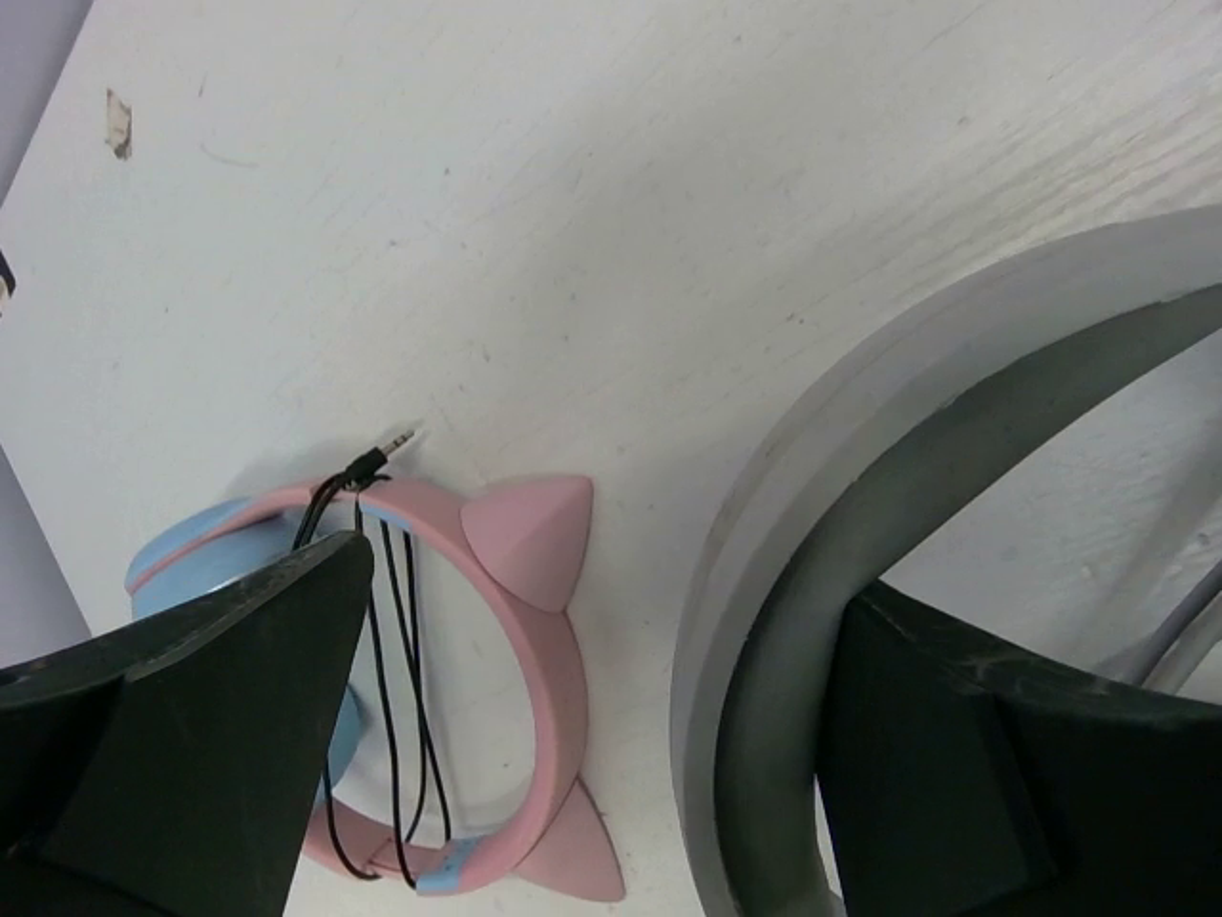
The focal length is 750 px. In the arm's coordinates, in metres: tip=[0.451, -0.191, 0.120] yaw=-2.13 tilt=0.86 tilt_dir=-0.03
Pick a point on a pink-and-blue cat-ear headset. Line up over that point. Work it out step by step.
Pink-and-blue cat-ear headset: at (516, 539)
Spot straight below the gripper: (742, 472)
Gap right in the image ≈ -0.075 m
Gap up in the image ≈ -0.028 m
Image right, in the arm's axes = (cos(yaw), sin(yaw)) = (cos(-2.13), sin(-2.13)) = (-0.531, -0.848)
Image up, in the arm's axes = (-sin(yaw), cos(yaw)) = (0.848, -0.531)
Move = gap right × image right + gap up × image up = -0.075 × (-0.531, -0.848) + (-0.028) × (0.848, -0.531) = (0.016, 0.078) m
Goal = tip + move = (0.451, -0.191) + (0.016, 0.078) = (0.467, -0.113) m
Distance to move = √(0.016² + 0.078²) = 0.080 m
Lined up to begin with (within 0.02 m)? 0.080 ≥ 0.02, so no
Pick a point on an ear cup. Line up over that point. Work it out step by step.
Ear cup: at (249, 549)
Spot straight below the gripper: (742, 472)
Gap right in the image ≈ -0.182 m
Gap up in the image ≈ -0.041 m
Image right, in the arm's axes = (cos(yaw), sin(yaw)) = (cos(-2.13), sin(-2.13)) = (-0.531, -0.848)
Image up, in the arm's axes = (-sin(yaw), cos(yaw)) = (0.848, -0.531)
Move = gap right × image right + gap up × image up = -0.182 × (-0.531, -0.848) + (-0.041) × (0.848, -0.531) = (0.062, 0.176) m
Goal = tip + move = (0.451, -0.191) + (0.062, 0.176) = (0.513, -0.015) m
Distance to move = √(0.062² + 0.176²) = 0.187 m
Lined up to begin with (within 0.02 m)? 0.187 ≥ 0.02, so no
